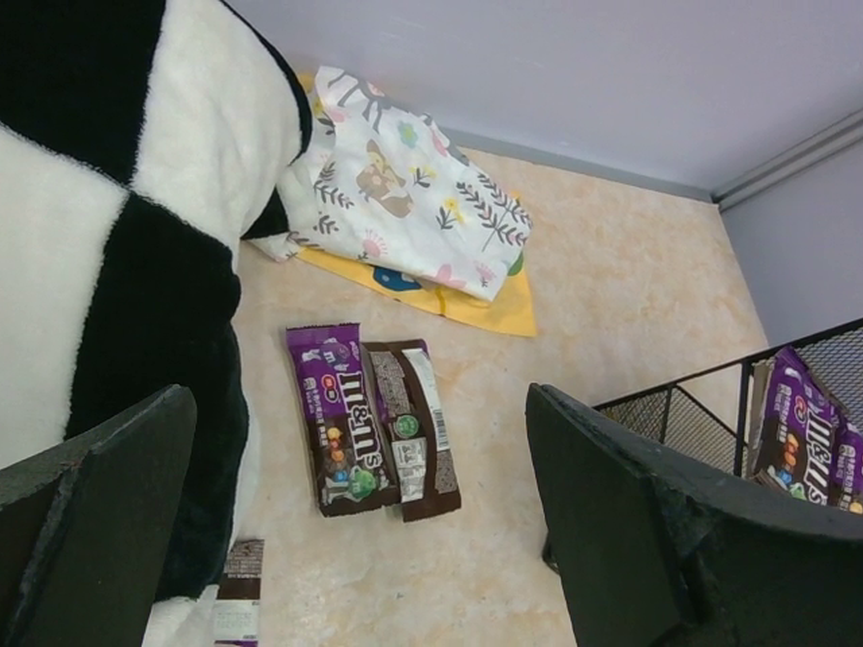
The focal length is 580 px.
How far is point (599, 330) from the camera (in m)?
0.614
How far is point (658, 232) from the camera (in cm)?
73.6
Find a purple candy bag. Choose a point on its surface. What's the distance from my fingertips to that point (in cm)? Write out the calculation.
Where the fingertips would meet: at (358, 399), depth ≈ 14.9 cm
Purple candy bag: at (355, 484), depth ≈ 41.2 cm
Ahead = object depth − fingertip depth = 41.2 − 14.9 = 26.3 cm
Right of the fingertips ≈ -0.2 cm
Down from the fingertips ≈ 9.4 cm
Straight-line distance = √(ahead² + right² + down²) = √(26.3² + (-0.2)² + 9.4²) = 27.9 cm
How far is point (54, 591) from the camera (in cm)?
8.0
